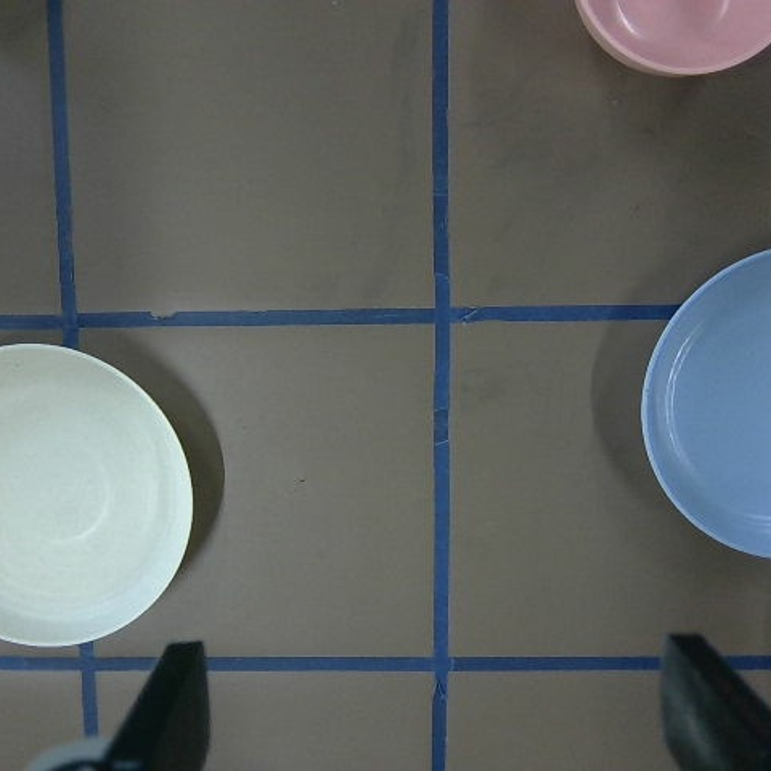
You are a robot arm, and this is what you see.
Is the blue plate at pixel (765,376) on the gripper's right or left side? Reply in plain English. The blue plate at pixel (765,376) lies to the gripper's right.
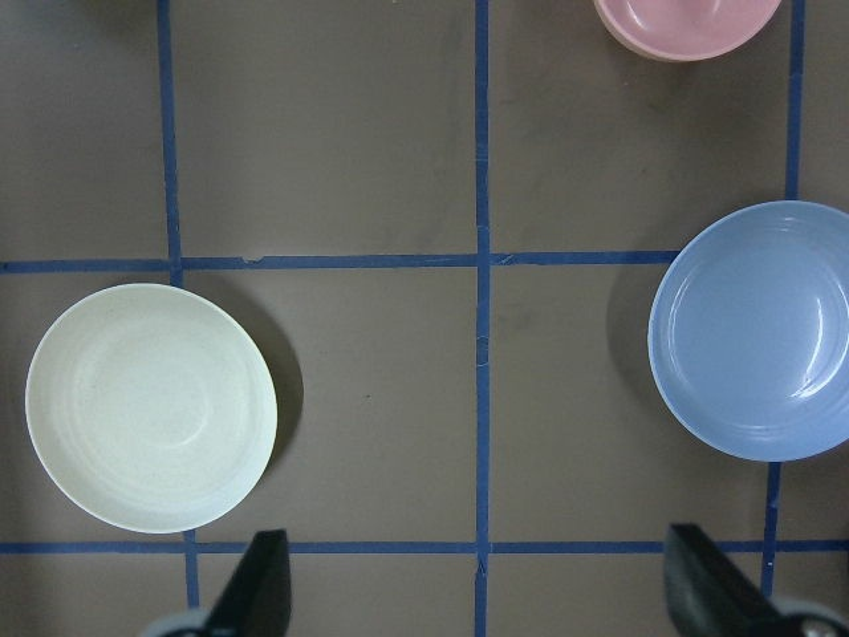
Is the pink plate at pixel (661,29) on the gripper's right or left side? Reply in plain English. The pink plate at pixel (661,29) lies to the gripper's right.
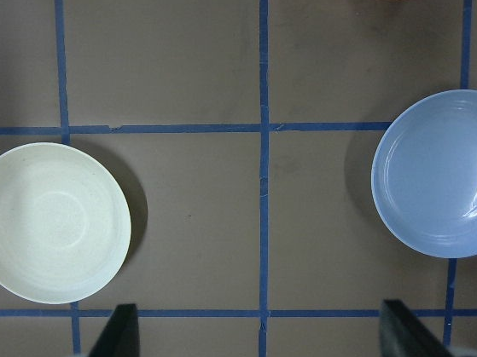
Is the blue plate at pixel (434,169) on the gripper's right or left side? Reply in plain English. The blue plate at pixel (434,169) lies to the gripper's right.
